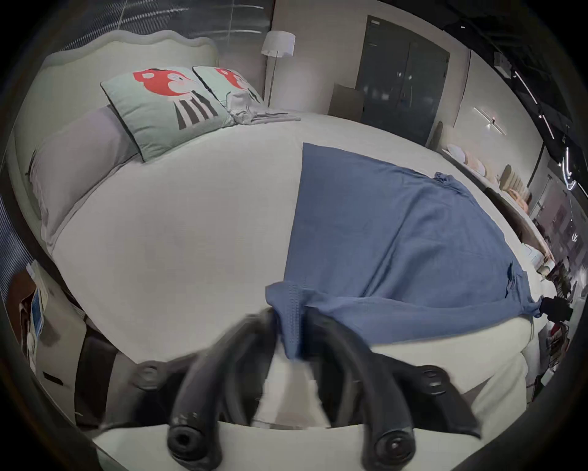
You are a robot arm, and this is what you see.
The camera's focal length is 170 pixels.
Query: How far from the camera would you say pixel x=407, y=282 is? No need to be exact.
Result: 167 mm
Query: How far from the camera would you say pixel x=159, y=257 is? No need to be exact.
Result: 158 mm
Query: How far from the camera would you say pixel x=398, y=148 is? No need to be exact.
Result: 654 mm
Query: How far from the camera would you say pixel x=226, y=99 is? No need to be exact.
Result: 604 mm
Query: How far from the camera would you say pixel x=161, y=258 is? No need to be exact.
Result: 157 mm
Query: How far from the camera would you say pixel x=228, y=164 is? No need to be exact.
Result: 313 mm
